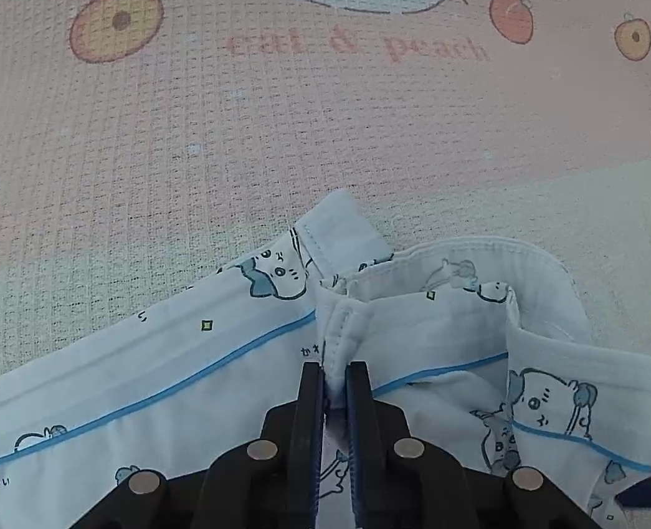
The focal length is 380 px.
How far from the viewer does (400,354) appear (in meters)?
0.13

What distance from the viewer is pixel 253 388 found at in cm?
13.7

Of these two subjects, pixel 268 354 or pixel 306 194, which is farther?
pixel 306 194

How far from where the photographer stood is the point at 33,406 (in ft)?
0.40

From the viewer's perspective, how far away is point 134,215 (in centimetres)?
18.4

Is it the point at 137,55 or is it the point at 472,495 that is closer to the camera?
the point at 472,495

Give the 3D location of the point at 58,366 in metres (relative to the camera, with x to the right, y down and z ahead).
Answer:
(-0.113, 0.042, 0.130)

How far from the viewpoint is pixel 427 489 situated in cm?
6.0

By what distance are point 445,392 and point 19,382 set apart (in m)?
0.18

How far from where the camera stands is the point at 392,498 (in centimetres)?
6.3

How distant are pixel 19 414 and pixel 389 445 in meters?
0.16

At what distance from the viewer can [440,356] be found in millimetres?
134

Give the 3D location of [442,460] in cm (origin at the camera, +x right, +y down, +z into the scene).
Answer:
(2.3, 3.9, 6.8)

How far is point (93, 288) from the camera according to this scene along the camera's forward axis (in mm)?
166

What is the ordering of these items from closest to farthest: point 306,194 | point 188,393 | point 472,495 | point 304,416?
point 472,495, point 304,416, point 188,393, point 306,194

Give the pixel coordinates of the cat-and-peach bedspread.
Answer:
(276,124)

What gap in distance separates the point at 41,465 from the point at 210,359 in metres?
0.09

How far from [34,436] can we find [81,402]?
31 millimetres
